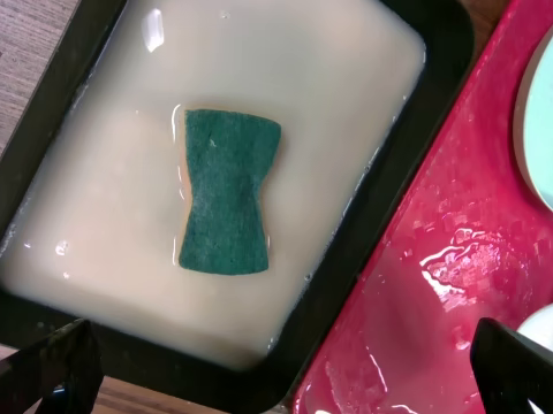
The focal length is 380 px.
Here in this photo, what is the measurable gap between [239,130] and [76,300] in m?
0.140

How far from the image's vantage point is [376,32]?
236 mm

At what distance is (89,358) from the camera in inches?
3.68

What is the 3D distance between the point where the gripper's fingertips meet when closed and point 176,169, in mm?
153

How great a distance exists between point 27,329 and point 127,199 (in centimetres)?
8.9

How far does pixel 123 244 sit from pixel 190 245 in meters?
0.039

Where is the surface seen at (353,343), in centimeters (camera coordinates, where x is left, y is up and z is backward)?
(-5.7, -10.1, -27.5)

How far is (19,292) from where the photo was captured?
21.6 centimetres

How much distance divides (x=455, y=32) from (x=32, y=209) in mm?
268

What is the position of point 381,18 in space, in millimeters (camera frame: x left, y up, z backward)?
(-67, 120, -235)

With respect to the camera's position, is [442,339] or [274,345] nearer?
[274,345]

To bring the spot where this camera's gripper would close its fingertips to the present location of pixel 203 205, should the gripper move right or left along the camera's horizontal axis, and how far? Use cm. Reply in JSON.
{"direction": "left", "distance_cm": 4.6}

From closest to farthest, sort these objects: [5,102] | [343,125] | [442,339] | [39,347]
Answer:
1. [39,347]
2. [5,102]
3. [343,125]
4. [442,339]

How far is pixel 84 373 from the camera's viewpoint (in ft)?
0.298

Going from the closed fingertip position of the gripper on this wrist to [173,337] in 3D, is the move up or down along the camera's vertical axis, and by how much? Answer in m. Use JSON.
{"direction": "down", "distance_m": 0.051}

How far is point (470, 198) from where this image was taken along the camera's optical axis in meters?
0.276

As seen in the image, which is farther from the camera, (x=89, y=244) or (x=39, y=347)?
(x=89, y=244)

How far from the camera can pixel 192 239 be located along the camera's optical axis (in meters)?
0.231

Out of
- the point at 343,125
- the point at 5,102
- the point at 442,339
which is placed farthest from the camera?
the point at 442,339

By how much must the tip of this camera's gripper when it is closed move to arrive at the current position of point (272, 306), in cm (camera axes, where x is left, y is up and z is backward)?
(0.5, -3.4, -16.0)

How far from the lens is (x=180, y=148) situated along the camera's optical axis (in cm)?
22.3

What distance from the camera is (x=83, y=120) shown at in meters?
0.209

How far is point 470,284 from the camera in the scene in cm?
29.0

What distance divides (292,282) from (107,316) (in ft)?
0.385

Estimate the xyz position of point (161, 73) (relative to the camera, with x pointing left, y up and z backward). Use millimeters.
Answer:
(65, 76, -213)

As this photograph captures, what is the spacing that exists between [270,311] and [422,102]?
0.571 ft

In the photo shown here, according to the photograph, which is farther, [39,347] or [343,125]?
[343,125]
